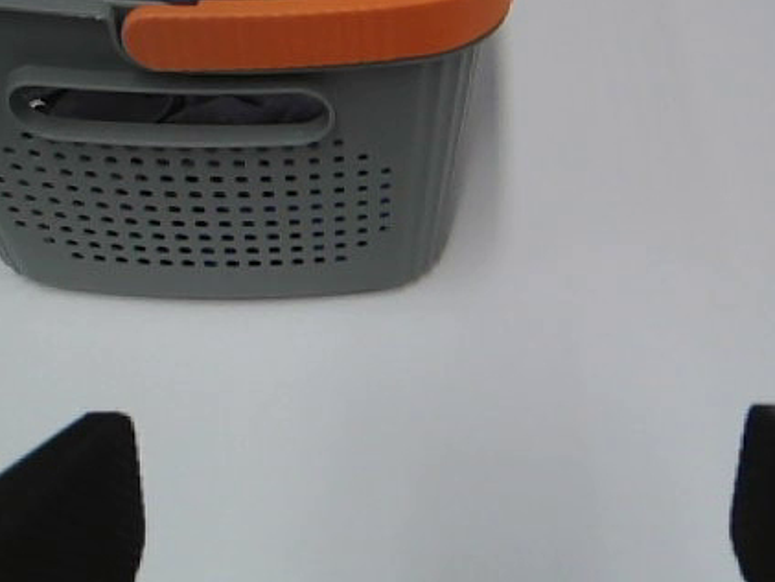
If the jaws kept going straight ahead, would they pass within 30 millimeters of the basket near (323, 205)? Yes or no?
No.
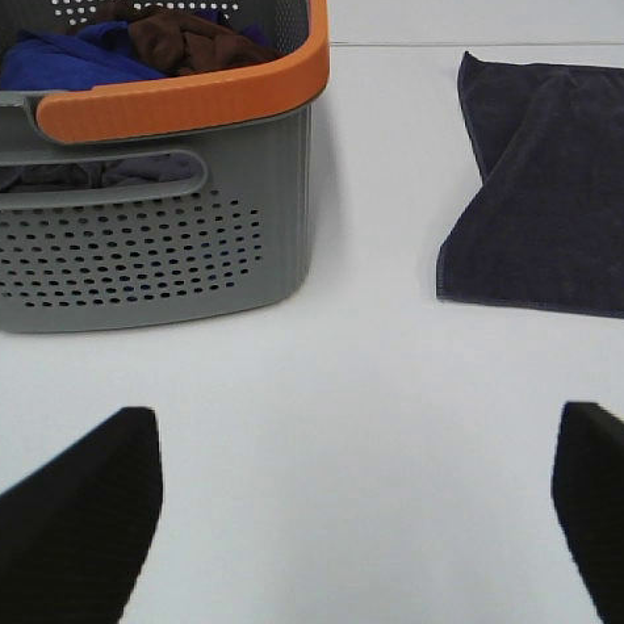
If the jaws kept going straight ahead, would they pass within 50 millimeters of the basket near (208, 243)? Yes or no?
No.
